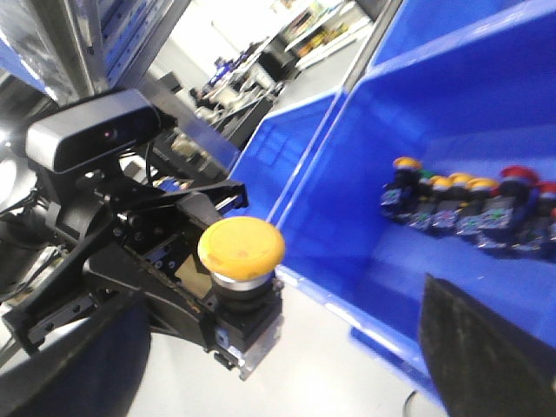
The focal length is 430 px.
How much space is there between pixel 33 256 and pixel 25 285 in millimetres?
25

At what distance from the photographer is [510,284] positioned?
447 mm

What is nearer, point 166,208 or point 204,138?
point 166,208

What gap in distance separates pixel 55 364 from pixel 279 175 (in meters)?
1.020

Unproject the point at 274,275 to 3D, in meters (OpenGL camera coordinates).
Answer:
(-0.001, -0.036, -0.199)

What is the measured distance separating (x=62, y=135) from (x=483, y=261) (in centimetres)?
44.8

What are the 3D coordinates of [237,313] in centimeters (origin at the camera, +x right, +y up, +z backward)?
(-1.8, -5.4, -20.3)

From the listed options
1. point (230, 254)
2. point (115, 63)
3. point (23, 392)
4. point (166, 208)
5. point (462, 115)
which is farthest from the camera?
point (115, 63)

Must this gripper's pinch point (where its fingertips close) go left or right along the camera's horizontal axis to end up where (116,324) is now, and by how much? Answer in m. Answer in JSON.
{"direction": "left", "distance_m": 0.038}

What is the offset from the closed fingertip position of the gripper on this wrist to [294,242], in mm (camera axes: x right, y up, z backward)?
(24, -32, -501)

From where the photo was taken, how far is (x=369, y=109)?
0.649 m

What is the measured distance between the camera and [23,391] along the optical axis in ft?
0.229

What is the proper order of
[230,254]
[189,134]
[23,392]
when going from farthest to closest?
[189,134]
[230,254]
[23,392]

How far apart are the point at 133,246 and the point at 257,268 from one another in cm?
11.0

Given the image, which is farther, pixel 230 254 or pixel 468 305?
pixel 230 254

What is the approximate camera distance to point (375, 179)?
2.162 feet

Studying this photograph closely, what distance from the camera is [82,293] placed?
234 mm

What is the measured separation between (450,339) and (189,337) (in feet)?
0.481

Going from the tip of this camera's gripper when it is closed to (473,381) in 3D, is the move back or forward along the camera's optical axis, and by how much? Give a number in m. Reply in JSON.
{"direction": "back", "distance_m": 0.028}

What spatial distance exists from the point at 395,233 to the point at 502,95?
0.789 ft

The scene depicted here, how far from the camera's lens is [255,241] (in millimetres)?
189

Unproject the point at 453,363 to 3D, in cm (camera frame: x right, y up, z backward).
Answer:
(4.0, -3.7, -9.7)

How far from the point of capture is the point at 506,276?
1.489 feet

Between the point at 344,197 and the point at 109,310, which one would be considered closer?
the point at 109,310

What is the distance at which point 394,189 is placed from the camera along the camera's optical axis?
1.957 ft

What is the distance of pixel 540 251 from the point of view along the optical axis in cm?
41.0

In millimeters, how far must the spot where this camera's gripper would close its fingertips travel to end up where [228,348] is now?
110
